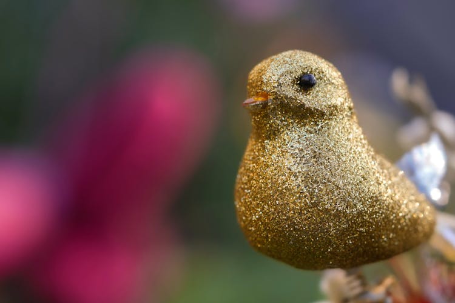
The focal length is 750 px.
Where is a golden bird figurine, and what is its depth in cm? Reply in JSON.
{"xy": [320, 174], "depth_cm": 13.1}
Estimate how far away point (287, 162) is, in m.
0.132
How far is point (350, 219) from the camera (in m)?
0.130
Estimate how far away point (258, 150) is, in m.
0.137
